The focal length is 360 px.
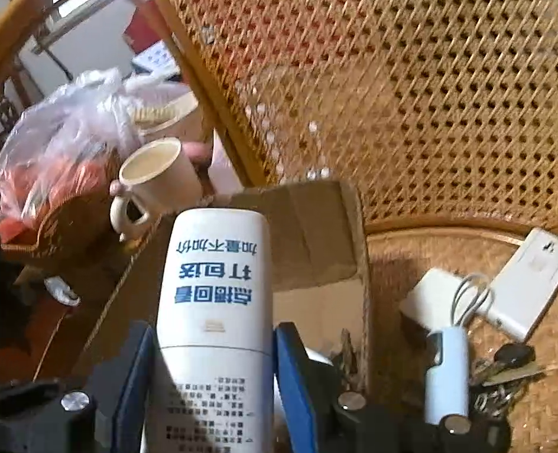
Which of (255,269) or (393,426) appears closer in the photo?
(393,426)

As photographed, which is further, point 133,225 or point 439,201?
point 133,225

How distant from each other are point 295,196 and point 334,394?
19.3 centimetres

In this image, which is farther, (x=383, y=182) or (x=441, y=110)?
(x=383, y=182)

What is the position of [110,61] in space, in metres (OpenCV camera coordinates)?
(-0.999, -1.047, 1.912)

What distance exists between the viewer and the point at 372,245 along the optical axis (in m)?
0.349

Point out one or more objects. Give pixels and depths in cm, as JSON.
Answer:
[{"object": "white tube", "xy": [208, 372], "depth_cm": 10.1}]

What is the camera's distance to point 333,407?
0.260ft

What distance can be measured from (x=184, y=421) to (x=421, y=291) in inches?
8.24

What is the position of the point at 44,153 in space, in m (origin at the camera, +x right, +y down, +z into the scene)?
(-0.345, -0.115, 0.455)

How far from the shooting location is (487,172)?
278 millimetres

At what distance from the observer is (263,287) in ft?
0.409

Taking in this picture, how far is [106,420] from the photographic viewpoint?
0.066 metres

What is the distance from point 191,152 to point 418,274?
377mm

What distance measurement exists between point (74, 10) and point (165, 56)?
1058 mm

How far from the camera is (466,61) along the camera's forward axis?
0.240m

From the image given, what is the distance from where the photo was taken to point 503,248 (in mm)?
286

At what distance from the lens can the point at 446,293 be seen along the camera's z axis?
0.243m
